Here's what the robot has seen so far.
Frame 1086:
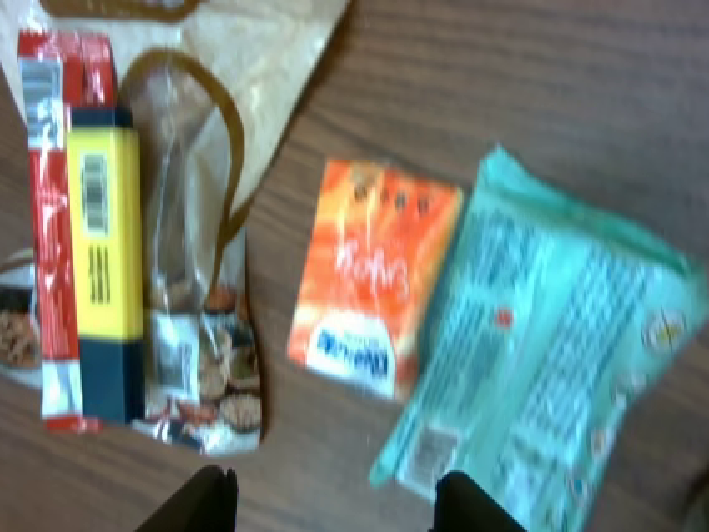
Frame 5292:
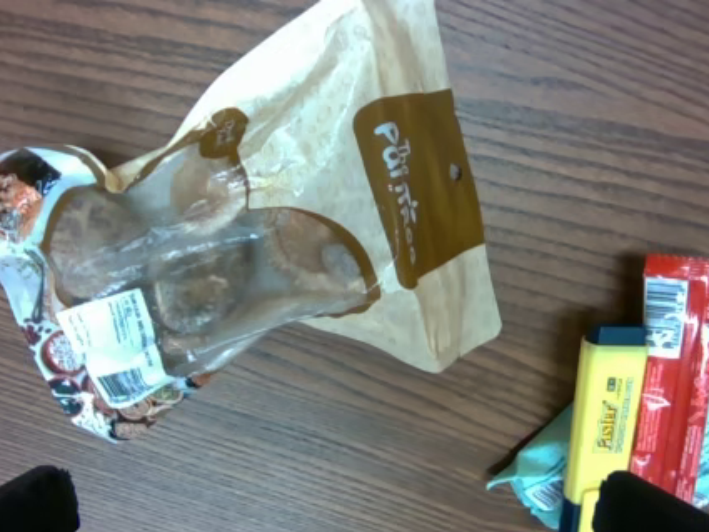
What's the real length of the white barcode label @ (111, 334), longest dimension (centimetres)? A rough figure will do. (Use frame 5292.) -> 5 centimetres
